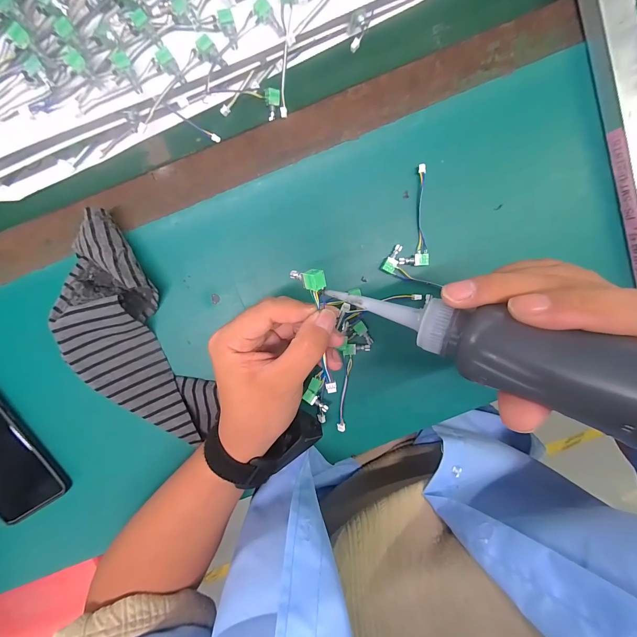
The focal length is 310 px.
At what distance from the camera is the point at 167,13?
258 mm

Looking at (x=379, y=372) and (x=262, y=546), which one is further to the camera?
(x=379, y=372)

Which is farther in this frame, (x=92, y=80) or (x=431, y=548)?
(x=431, y=548)

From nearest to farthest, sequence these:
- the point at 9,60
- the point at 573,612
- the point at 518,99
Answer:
1. the point at 573,612
2. the point at 9,60
3. the point at 518,99

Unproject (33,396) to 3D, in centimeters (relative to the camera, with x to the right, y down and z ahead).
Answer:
(-30.1, 8.2, 33.2)

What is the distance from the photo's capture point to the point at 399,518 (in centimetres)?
30.6

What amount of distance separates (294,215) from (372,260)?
89 millimetres

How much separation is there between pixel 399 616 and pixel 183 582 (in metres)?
0.187

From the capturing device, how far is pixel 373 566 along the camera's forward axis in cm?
27.1

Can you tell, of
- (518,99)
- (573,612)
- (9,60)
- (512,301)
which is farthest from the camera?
(518,99)

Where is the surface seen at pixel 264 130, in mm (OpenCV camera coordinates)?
(-52, -181, 301)

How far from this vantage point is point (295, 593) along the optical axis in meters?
0.210

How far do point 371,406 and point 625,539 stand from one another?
0.681ft

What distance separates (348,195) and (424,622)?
1.194 ft

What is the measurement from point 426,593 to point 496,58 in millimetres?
482

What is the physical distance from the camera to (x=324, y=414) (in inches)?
13.04

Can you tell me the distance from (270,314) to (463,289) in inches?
4.71

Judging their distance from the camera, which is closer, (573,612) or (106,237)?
(573,612)

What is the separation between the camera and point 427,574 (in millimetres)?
278

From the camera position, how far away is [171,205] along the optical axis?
30.9 centimetres

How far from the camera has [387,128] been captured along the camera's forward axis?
29.9 centimetres

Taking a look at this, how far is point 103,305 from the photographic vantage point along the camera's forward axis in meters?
0.281

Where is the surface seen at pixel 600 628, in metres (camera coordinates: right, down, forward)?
(0.167, 0.183, 0.186)
